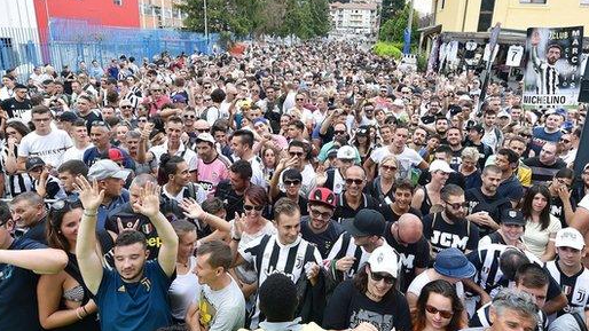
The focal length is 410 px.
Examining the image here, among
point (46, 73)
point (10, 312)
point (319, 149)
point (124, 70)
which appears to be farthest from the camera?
point (124, 70)

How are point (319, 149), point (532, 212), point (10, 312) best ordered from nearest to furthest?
point (10, 312) < point (532, 212) < point (319, 149)

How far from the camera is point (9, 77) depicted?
11081 mm

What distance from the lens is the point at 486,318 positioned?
10.0 ft

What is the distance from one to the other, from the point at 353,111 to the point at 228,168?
4.36m

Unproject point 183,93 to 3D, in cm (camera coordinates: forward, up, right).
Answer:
(1079, 195, -300)

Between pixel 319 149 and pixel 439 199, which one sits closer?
pixel 439 199

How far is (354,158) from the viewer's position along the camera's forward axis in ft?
17.0

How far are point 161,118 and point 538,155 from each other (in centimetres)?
676

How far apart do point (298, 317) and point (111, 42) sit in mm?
24657

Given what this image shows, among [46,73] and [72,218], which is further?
[46,73]

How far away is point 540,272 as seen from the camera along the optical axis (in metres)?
3.07

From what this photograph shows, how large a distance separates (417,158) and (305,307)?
11.8 feet

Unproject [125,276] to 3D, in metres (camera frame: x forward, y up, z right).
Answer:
(2.68, -0.74, -1.13)

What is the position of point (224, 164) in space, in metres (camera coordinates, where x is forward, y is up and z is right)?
(5.41, 0.02, -0.95)

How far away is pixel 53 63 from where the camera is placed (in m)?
18.4

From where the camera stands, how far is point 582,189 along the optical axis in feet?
18.3

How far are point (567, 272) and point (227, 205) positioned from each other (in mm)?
3228

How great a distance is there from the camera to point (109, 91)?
932cm

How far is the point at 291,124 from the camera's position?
22.7 ft

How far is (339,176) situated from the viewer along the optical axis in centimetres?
522

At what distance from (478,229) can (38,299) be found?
3.95 meters
